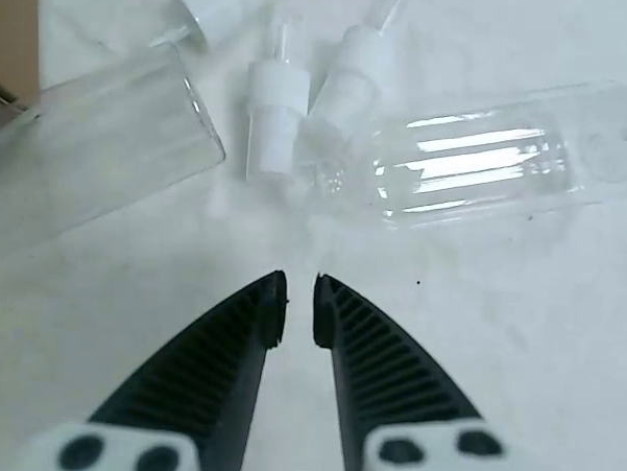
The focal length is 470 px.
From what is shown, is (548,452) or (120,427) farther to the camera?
(548,452)

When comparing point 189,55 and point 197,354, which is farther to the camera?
point 189,55

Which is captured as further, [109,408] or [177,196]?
[177,196]

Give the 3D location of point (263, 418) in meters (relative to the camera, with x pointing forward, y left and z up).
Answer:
(0.172, 0.018, -0.067)

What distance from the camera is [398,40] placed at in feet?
0.66

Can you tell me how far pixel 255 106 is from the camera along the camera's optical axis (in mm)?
176

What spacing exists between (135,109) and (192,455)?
5.86 inches

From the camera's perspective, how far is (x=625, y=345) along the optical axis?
0.19 metres

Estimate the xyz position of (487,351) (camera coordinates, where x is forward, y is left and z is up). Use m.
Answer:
(0.183, -0.068, -0.045)

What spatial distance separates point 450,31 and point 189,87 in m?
0.11

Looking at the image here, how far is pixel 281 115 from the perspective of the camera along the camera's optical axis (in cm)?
17.3

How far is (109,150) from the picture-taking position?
0.18m

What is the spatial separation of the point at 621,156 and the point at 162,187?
19.1 cm

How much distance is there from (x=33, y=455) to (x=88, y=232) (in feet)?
0.38

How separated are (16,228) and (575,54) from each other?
0.785 ft

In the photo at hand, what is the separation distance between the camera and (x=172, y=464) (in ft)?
0.24

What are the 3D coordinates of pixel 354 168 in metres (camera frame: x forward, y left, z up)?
(0.188, -0.016, 0.027)

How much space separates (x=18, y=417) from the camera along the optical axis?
163 mm

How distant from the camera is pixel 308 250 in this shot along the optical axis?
182mm

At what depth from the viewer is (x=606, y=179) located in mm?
199

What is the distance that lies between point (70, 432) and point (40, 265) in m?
0.12
